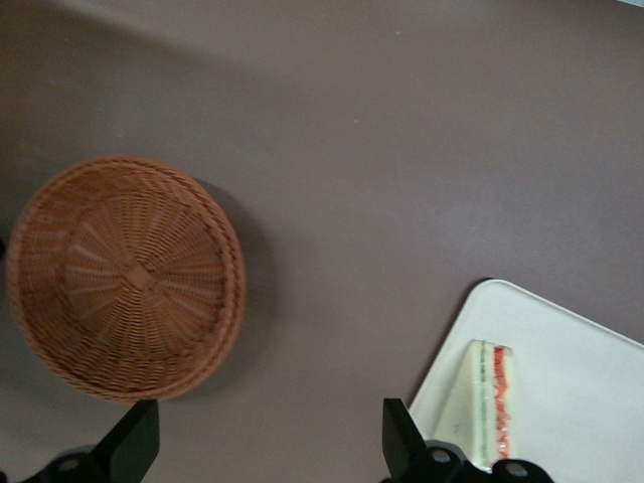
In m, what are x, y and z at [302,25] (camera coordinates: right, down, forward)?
(-0.027, -0.265, 0.466)

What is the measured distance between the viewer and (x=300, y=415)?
0.50 m

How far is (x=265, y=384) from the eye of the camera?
1.649 feet

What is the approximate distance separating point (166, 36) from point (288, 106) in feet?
0.58

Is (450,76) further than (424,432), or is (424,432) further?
(424,432)

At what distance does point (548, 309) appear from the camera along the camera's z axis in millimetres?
463

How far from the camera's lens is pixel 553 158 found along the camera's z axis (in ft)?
1.49

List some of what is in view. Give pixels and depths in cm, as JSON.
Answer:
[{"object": "sandwich", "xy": [485, 404], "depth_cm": 45.0}]

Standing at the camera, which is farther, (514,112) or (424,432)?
(424,432)

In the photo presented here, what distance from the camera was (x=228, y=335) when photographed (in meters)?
0.45

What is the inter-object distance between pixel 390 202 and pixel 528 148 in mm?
171

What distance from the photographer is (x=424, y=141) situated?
0.46 metres

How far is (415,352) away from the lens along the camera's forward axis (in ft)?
1.59

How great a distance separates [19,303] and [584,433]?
69.7cm

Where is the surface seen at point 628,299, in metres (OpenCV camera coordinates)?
(0.357, 0.062, 0.456)

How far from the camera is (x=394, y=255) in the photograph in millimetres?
477

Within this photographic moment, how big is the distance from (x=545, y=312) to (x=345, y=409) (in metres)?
0.27
